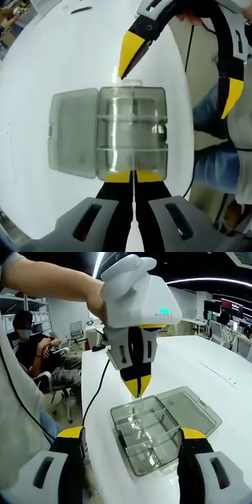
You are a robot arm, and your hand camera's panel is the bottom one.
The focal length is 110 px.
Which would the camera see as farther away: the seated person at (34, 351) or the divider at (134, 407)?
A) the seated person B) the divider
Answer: A) the seated person
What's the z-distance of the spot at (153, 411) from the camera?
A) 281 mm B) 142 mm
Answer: A) 281 mm
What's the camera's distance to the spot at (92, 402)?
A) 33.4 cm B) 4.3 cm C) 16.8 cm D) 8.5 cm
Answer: A) 33.4 cm
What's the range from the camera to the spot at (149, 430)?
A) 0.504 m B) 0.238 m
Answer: B) 0.238 m
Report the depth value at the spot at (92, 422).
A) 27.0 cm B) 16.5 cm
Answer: A) 27.0 cm
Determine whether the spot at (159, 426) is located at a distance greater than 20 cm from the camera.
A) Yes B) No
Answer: A) Yes
